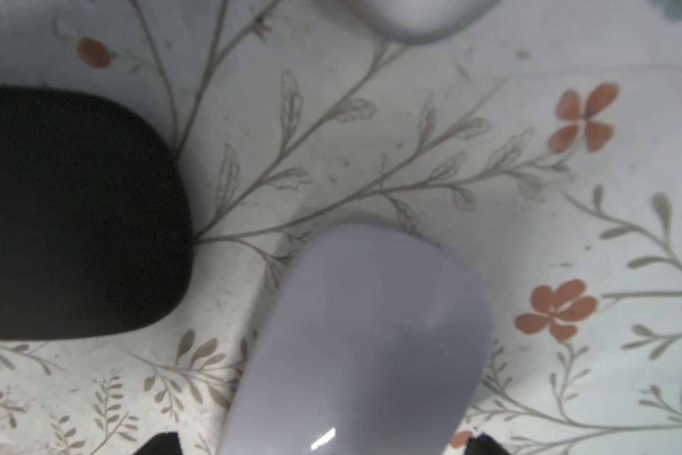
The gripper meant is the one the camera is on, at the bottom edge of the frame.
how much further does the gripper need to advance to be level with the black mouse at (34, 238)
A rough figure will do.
Roughly 1 centimetre ahead of the tips.
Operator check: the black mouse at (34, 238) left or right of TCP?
That's left.
